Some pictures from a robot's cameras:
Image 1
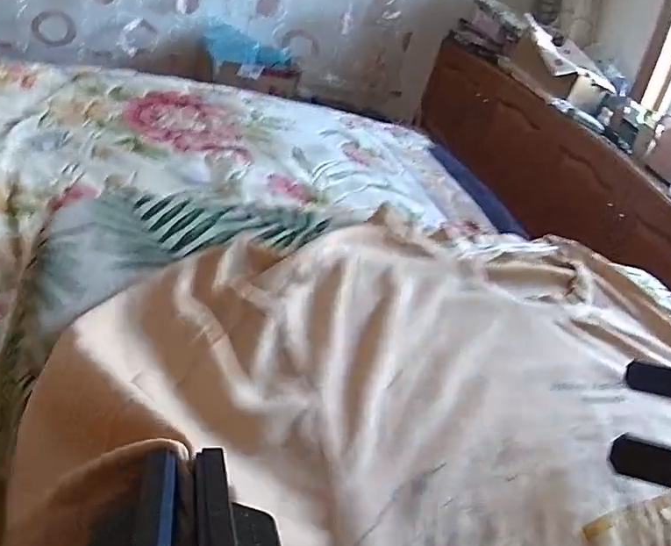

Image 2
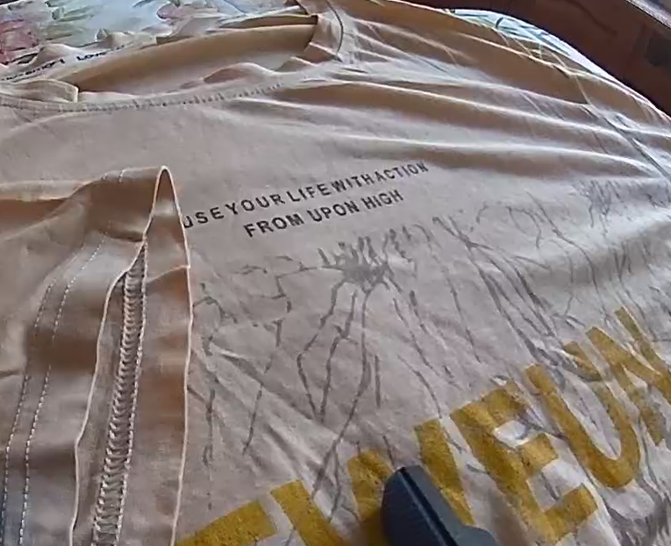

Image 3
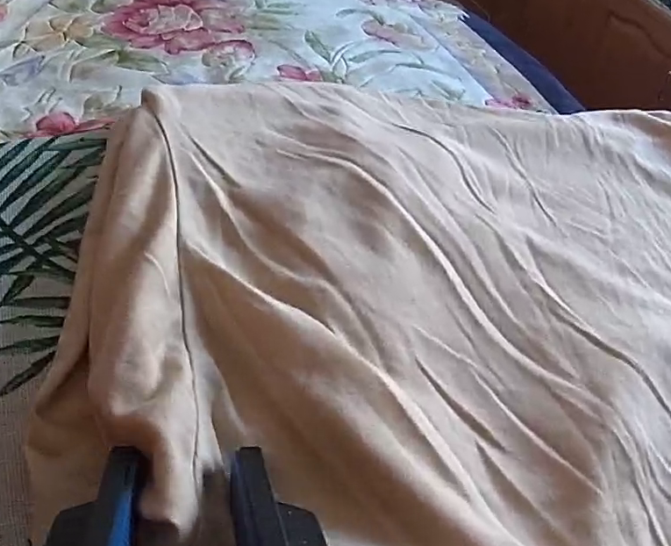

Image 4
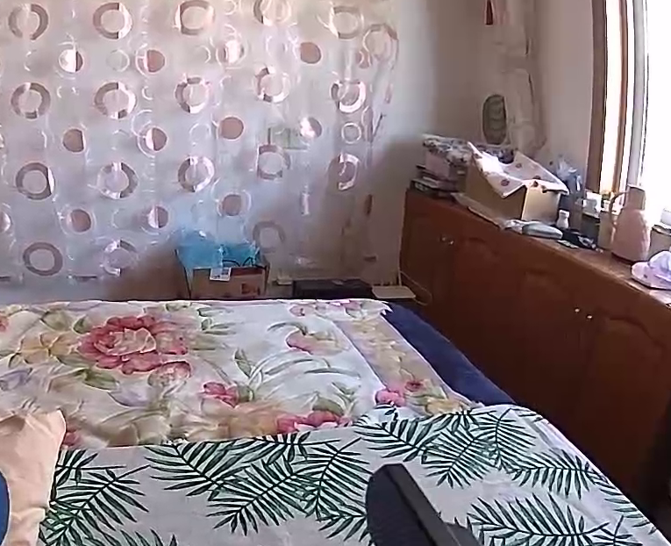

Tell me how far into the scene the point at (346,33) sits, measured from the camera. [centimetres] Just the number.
203.1
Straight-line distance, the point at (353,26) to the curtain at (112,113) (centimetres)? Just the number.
100.4
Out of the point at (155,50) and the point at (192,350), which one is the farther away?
point at (155,50)
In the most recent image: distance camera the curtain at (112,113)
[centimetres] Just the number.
178.3
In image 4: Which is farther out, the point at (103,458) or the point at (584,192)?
point at (584,192)
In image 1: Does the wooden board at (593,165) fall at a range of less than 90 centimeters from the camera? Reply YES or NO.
NO
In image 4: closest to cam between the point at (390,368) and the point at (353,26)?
point at (390,368)
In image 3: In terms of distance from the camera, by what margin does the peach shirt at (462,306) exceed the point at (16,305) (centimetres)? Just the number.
2.5
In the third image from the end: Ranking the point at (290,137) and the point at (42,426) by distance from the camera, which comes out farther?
point at (290,137)
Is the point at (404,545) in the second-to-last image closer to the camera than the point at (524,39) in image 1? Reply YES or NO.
YES
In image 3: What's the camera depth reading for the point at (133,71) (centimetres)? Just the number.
70.6
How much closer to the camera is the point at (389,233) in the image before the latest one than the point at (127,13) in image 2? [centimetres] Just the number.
76.5
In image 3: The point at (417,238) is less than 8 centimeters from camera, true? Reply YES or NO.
NO
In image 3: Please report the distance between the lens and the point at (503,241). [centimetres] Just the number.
18.9
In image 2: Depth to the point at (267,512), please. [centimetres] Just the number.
10.5
